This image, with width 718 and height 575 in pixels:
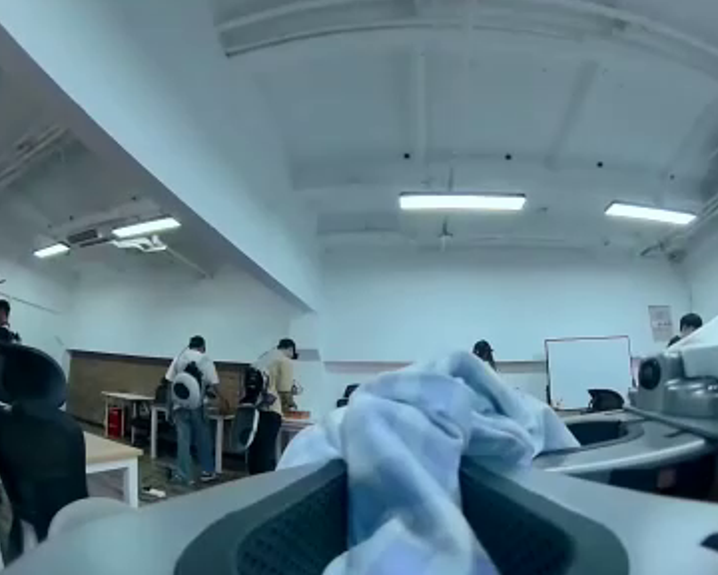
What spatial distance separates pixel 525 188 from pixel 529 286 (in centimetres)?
133.8

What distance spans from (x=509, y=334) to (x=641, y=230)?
8.280ft

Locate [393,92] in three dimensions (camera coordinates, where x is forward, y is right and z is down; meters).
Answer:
(2.269, 0.248, -1.605)

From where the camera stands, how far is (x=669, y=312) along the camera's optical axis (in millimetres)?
3045

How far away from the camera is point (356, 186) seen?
310.2 cm

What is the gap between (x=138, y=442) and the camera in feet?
11.705

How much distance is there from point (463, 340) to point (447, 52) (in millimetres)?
2959

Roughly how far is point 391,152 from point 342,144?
1.604 ft

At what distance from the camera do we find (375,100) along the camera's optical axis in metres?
2.357

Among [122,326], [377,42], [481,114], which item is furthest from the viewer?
[122,326]

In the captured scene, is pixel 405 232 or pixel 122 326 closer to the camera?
pixel 405 232

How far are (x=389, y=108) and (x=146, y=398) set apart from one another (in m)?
4.717

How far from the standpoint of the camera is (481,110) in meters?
2.298

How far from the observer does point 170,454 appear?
3365 millimetres

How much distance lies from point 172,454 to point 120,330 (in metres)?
2.313

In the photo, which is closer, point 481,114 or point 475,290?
point 481,114

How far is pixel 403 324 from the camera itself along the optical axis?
3.676m

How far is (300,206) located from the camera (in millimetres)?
3353

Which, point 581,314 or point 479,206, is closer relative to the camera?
point 479,206

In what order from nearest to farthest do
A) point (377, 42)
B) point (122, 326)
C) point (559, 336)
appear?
point (377, 42) → point (559, 336) → point (122, 326)

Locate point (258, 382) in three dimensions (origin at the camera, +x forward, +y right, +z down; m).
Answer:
(2.574, -0.913, 0.829)

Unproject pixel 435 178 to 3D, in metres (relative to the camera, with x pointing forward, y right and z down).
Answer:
(3.020, 0.780, -1.154)

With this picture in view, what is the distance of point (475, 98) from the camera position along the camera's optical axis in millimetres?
2200
